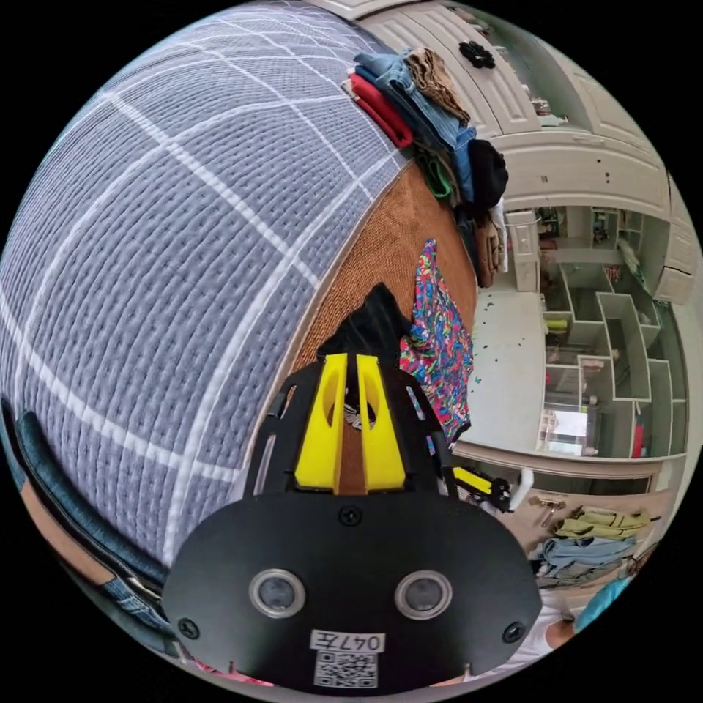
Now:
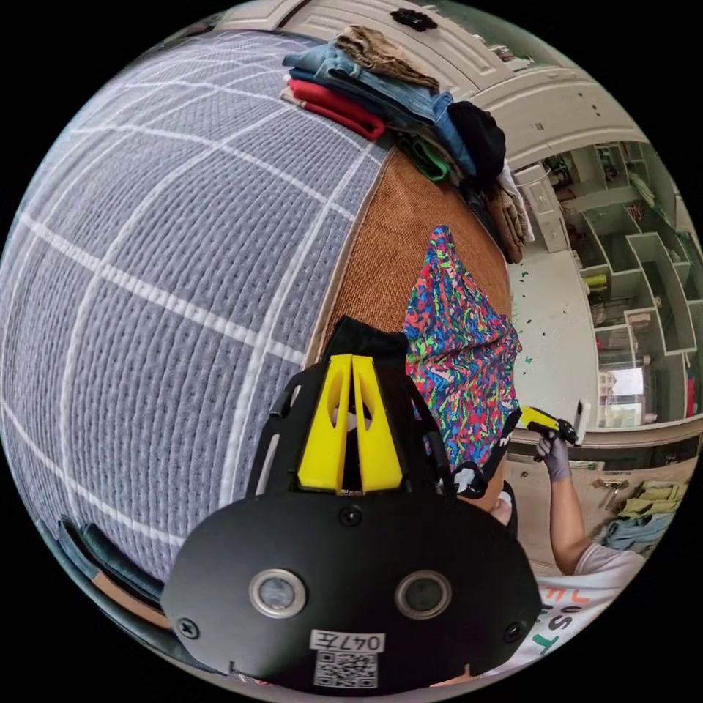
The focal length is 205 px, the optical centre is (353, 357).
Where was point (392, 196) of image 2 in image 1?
[402, 196]
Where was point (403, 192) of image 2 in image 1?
[411, 197]
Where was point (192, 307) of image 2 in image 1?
[243, 205]
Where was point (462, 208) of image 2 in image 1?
[452, 226]
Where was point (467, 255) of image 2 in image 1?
[447, 265]
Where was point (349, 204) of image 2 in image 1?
[371, 189]
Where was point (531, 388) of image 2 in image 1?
[477, 405]
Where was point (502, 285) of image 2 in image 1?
[470, 303]
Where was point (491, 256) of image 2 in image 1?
[466, 274]
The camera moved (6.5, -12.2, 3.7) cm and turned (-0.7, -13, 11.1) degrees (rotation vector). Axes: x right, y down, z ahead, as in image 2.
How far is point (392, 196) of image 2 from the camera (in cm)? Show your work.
In image 1: (402, 196)
Lens distortion: too large to triangulate
Depth by eye ≈ 46.6 cm
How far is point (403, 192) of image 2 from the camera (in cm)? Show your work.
In image 1: (411, 197)
Lens distortion: too large to triangulate
Depth by eye ≈ 49.5 cm
